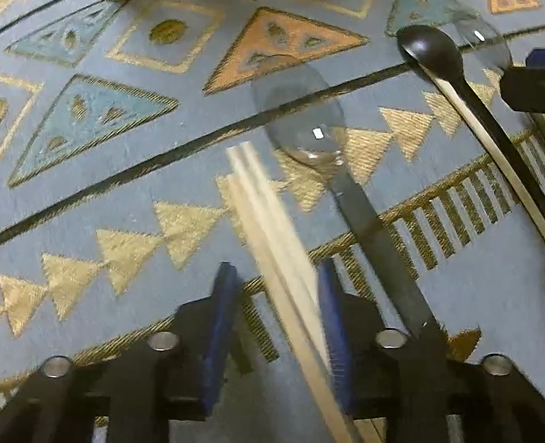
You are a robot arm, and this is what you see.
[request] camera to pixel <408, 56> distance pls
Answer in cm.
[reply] approx. 16.5 cm
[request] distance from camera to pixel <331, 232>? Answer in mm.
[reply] approx. 141 mm
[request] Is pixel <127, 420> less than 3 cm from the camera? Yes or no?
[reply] no
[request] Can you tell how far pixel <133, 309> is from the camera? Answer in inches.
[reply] approx. 5.0 in
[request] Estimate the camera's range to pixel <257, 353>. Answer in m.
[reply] approx. 0.129 m
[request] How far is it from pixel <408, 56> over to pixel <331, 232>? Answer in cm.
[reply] approx. 10.6 cm
